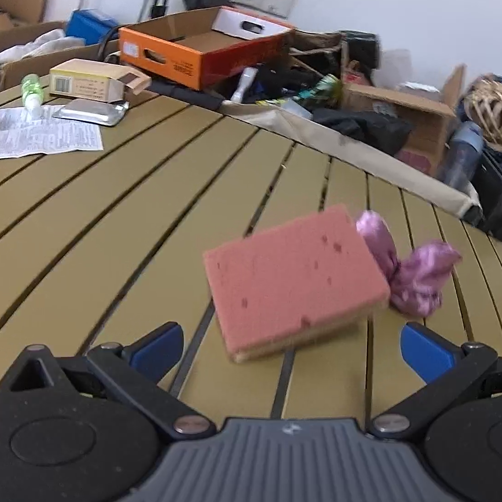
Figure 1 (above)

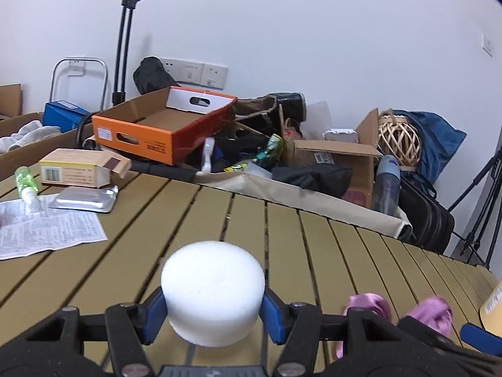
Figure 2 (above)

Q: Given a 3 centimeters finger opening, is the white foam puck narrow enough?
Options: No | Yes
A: No
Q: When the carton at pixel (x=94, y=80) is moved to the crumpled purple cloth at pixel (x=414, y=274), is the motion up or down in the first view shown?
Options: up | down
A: down
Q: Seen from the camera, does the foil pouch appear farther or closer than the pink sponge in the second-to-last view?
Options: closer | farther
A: farther
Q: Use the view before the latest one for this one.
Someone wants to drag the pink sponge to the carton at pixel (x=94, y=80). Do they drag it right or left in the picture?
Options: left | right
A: left
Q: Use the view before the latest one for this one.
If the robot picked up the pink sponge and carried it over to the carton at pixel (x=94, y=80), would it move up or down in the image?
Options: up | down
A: up
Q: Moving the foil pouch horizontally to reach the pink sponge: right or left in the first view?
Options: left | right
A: right
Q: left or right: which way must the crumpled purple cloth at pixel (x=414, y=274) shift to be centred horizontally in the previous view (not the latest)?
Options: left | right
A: left
